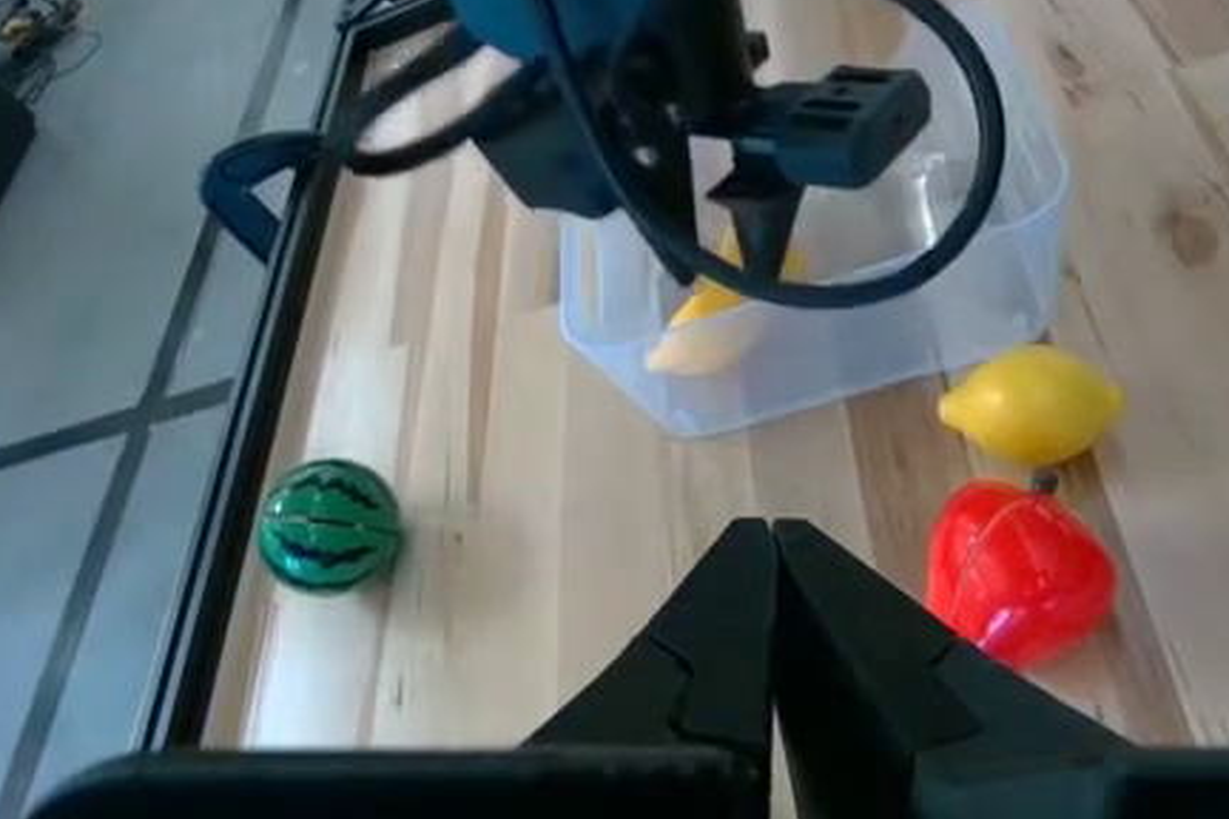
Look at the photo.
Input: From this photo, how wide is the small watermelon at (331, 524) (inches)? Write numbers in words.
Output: two inches
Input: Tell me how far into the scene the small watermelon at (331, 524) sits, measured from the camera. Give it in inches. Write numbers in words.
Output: sixteen inches
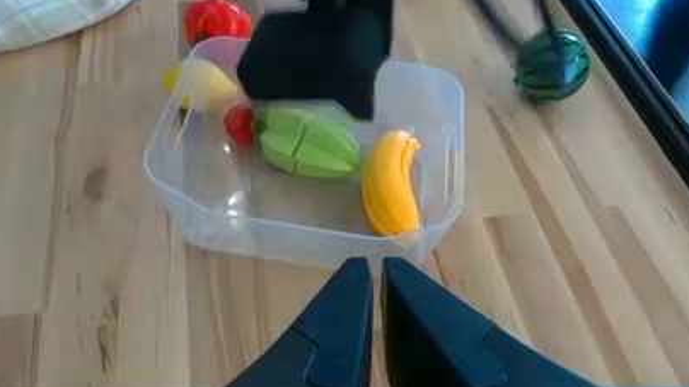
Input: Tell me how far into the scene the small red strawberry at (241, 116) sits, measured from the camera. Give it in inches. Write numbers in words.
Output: eighteen inches
